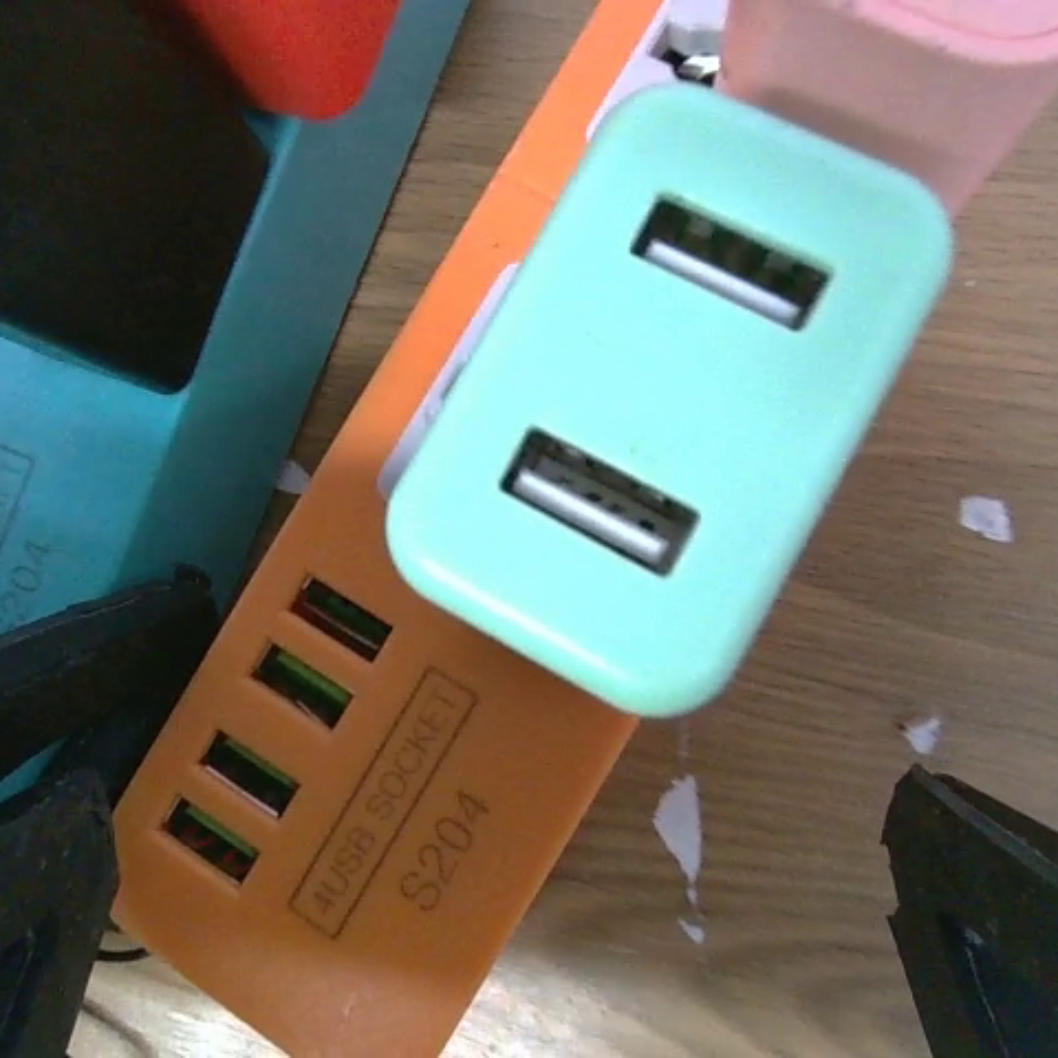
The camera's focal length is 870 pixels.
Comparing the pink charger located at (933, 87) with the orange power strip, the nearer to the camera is the pink charger.
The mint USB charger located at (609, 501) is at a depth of 67mm.
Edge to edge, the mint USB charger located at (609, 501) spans 29mm.
